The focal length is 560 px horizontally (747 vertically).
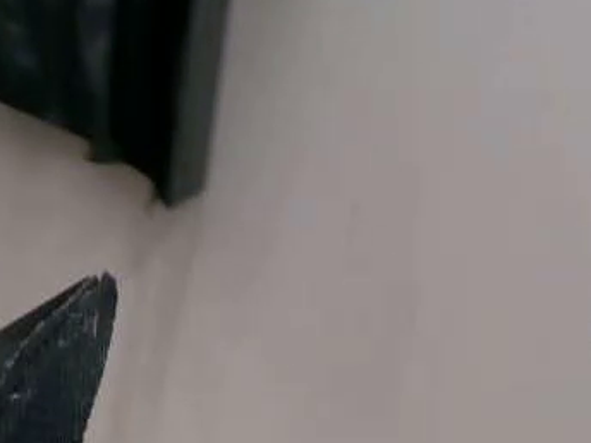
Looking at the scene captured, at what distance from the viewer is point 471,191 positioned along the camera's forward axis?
449mm

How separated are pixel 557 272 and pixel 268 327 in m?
0.233

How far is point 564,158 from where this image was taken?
0.447 m

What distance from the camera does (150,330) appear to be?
454 mm

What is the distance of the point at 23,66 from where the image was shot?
0.431 metres

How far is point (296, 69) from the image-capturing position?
45.2 centimetres

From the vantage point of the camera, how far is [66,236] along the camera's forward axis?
0.454 m

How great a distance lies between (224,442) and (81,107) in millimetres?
230

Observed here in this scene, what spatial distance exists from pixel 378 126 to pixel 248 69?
109 millimetres

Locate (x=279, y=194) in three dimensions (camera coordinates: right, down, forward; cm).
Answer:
(-1.4, -1.5, 45.2)

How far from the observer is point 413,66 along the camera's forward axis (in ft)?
1.478

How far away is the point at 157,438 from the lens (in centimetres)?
45.2

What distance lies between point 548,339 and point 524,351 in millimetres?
20

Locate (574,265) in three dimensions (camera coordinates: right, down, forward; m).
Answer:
(0.222, 0.027, 0.447)

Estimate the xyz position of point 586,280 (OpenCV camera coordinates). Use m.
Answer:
(0.232, 0.036, 0.447)

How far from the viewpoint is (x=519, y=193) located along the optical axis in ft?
1.470

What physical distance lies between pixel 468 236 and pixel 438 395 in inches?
3.92

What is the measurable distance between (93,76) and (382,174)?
0.232m
